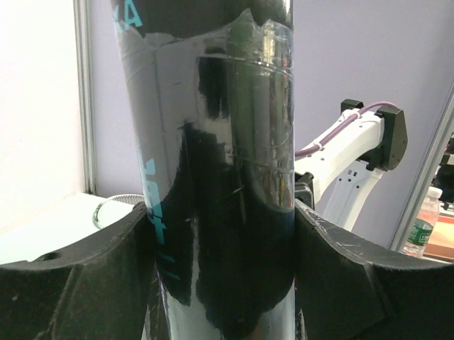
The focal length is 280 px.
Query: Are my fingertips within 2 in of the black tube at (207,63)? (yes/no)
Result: No.
